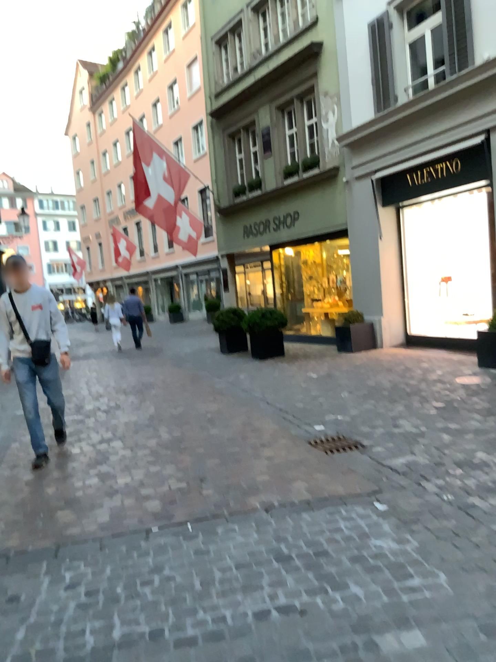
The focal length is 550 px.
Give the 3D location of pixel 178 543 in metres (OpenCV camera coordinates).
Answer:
(-0.36, 1.13, 2.87)

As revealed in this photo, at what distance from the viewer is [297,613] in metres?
2.17

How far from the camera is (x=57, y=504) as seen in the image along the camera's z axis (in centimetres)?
359

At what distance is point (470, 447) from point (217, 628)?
262 cm

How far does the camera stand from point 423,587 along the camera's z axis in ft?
7.57

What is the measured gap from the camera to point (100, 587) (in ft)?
8.19

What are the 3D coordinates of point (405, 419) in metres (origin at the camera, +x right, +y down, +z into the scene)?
(1.40, 0.84, 4.89)

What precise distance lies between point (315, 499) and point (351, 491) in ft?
0.82

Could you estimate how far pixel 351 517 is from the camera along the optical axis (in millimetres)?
3039

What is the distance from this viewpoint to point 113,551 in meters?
2.86

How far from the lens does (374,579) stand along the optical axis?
238 cm

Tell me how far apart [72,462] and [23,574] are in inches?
70.1

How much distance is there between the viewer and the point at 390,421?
191 inches

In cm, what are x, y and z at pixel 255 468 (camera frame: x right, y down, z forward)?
(6, 103, 395)

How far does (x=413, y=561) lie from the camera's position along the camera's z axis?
2.52 m
